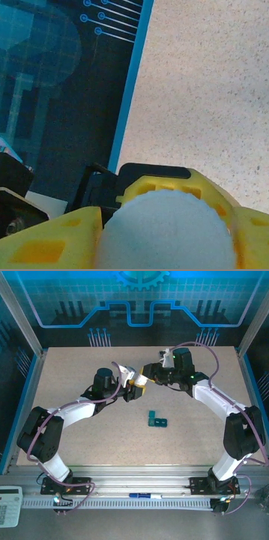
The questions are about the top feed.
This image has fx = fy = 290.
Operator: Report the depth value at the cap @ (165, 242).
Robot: 3.2 inches.
